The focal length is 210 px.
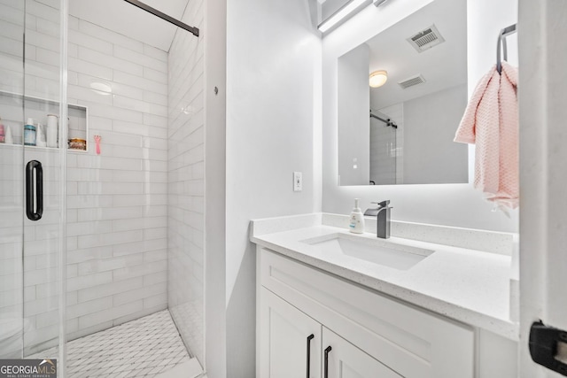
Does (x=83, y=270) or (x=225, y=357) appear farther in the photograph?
(x=83, y=270)

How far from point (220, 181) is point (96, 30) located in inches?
73.7

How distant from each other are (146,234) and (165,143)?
87cm

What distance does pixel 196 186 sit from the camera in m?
1.39

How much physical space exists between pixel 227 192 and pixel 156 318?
166 centimetres

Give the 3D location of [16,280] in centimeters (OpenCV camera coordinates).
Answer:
(-146, 50, 117)

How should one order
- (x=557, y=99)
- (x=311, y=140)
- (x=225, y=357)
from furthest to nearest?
(x=311, y=140) → (x=225, y=357) → (x=557, y=99)

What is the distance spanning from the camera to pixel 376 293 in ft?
1.98

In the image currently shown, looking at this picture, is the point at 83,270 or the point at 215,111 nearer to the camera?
the point at 215,111

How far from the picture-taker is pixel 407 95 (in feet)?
3.76

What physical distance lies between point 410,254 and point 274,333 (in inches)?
27.6

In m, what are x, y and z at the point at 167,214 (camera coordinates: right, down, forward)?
(-1.12, 0.25, 2.08)

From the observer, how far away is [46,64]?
3.89 ft

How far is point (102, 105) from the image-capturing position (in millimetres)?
1768

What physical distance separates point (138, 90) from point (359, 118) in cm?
193

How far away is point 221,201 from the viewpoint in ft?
3.50

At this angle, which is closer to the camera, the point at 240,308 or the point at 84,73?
the point at 240,308

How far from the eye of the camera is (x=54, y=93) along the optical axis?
3.92 feet

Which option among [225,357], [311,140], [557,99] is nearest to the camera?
[557,99]

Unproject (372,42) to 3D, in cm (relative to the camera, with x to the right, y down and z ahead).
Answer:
(52, -86, 126)

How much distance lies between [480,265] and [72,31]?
2.88m

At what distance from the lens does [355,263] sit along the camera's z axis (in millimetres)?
702

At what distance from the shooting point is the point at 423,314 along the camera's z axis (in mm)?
511
